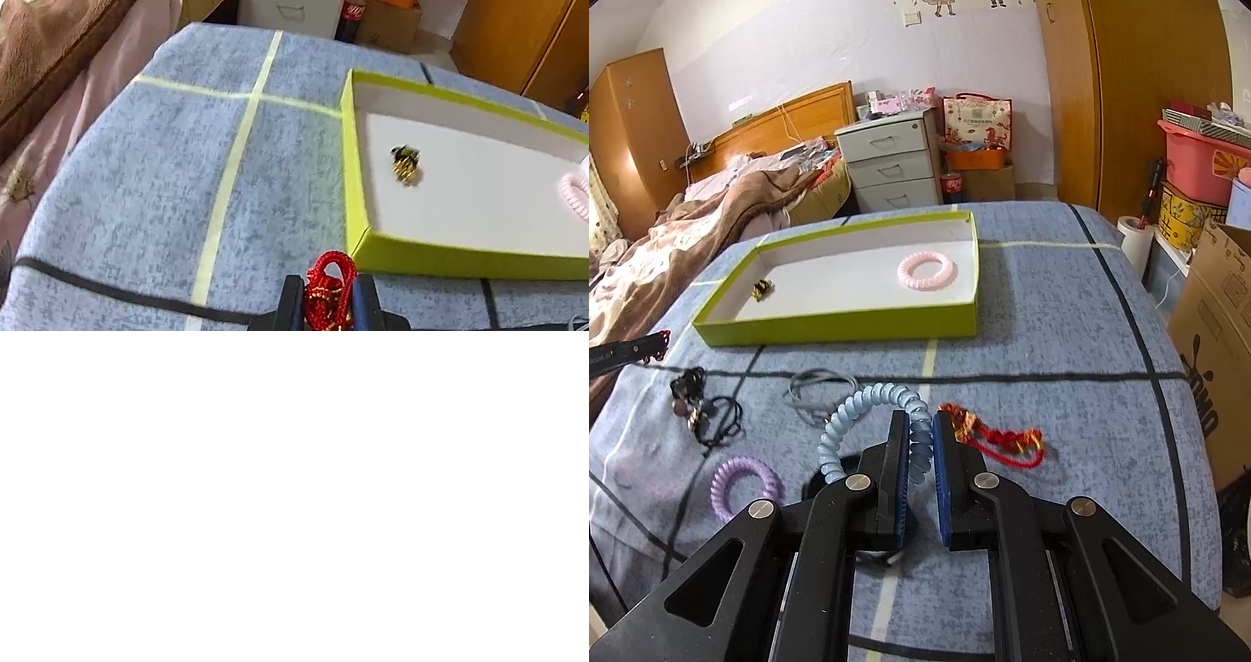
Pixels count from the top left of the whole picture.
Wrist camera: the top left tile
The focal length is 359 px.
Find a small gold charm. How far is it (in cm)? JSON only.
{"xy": [406, 163], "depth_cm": 22.5}
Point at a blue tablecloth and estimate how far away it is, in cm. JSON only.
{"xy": [128, 201], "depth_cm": 17.4}
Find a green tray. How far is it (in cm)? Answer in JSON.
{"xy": [501, 260], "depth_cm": 17.3}
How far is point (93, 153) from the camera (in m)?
0.187
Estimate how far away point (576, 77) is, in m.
0.902
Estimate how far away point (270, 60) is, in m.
0.299
